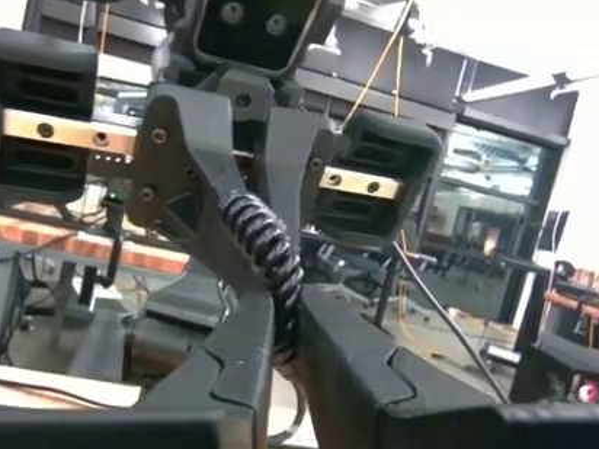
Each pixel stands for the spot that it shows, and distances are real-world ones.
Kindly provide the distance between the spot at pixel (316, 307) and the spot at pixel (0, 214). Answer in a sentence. In the real scene, the spot at pixel (316, 307) and the spot at pixel (0, 214) are separated by 58.9 in, point to point.
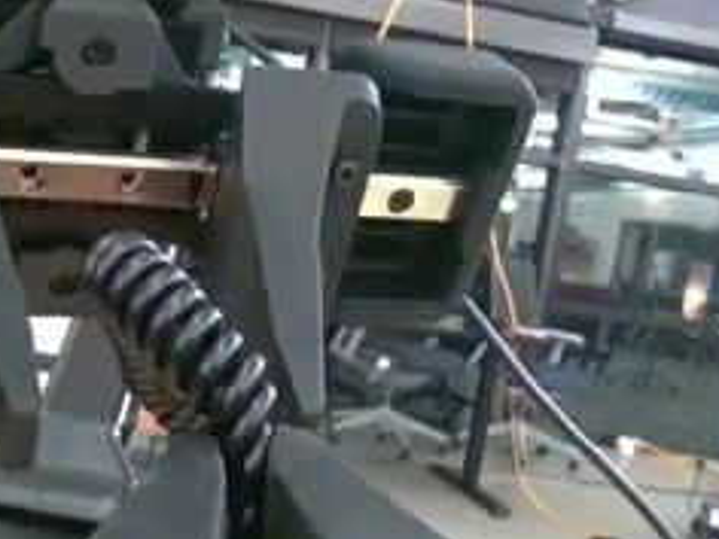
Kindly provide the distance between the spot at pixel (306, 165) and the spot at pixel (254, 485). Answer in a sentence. In the real scene, the spot at pixel (306, 165) and the spot at pixel (254, 485) are separated by 3.2 in, point to point.
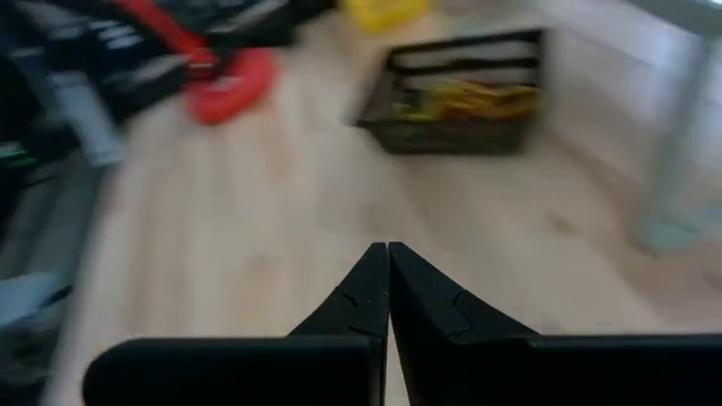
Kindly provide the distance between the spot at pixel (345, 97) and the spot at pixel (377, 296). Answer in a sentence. In the real scene, the spot at pixel (345, 97) and the spot at pixel (377, 296) are separated by 15.1 in, point to point.
